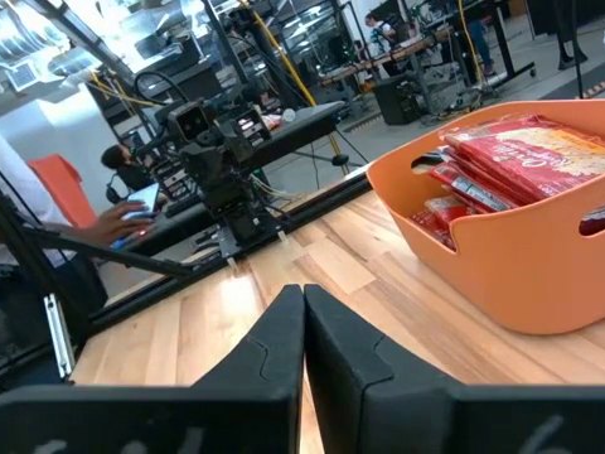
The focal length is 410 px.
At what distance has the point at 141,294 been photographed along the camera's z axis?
766mm

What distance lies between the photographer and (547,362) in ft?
0.985

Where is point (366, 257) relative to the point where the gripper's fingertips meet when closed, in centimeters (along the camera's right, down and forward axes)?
(8.4, 2.3, 45.2)

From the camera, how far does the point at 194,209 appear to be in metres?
1.075

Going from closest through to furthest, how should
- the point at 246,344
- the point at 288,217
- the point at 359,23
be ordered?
the point at 246,344
the point at 288,217
the point at 359,23

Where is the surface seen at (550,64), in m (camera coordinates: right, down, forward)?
(2.764, -1.816, 4.805)

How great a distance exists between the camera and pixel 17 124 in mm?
4375

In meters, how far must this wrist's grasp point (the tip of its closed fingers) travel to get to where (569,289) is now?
0.254

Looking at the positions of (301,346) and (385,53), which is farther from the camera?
(385,53)

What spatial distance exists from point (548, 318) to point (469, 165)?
166mm

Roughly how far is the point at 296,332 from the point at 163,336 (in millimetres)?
588

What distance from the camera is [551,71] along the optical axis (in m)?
4.628

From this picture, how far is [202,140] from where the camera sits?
0.615 meters

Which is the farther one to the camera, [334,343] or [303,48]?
[303,48]

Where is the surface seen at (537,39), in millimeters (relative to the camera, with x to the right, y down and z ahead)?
(2976, -2382, 5440)

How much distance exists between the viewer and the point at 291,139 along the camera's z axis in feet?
3.559

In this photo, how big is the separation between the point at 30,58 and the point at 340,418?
5.506 meters

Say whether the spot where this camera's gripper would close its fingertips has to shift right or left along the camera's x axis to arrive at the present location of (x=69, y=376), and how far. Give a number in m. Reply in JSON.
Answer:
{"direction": "left", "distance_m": 0.370}

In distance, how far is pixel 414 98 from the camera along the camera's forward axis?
4.872 m

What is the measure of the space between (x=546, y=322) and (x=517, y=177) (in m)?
0.113

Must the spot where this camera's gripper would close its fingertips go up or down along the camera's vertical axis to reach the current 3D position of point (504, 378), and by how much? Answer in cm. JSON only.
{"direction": "down", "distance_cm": 8.9}

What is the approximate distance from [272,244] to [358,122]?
542.1 cm

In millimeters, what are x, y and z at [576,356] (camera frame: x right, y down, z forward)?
(189, 90, 297)

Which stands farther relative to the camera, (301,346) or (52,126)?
(52,126)

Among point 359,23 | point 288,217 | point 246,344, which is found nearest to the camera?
point 246,344

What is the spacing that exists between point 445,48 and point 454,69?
0.855 ft

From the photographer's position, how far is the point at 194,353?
515 millimetres
